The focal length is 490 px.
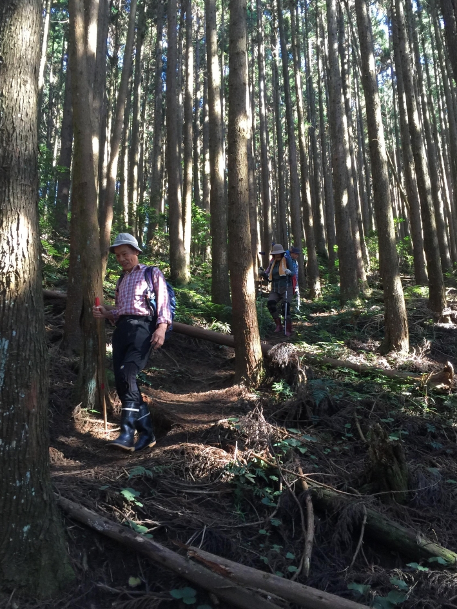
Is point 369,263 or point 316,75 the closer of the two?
point 369,263

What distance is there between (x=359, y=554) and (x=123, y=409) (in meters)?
2.48

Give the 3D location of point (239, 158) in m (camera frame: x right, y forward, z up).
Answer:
(0.15, 6.64, 1.98)

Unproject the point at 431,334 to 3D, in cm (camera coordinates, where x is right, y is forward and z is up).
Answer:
(392, 937, -57)

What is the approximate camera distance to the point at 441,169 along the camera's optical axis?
85.6 ft

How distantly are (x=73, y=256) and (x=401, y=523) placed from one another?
518cm

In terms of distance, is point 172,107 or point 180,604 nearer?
point 180,604

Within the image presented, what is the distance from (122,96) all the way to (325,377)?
9.97m

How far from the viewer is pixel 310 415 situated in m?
5.27

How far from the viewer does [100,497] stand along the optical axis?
11.2ft

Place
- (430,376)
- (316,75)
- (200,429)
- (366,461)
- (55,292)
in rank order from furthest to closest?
(316,75) → (55,292) → (430,376) → (200,429) → (366,461)

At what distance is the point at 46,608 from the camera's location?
2.56m

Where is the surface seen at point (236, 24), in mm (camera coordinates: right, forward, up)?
(120, 7011, 3988)

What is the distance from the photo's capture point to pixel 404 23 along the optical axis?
13.6m

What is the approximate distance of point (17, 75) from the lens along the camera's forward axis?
2.77 meters

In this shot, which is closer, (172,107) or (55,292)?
(55,292)

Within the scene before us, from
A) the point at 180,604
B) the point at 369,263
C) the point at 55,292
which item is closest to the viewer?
the point at 180,604

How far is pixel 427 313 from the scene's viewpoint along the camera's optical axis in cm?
1029

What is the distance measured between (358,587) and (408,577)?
40cm

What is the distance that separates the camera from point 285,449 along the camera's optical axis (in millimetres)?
4477

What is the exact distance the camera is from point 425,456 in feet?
15.6

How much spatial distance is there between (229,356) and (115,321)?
4459 millimetres

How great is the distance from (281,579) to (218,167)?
9619 millimetres
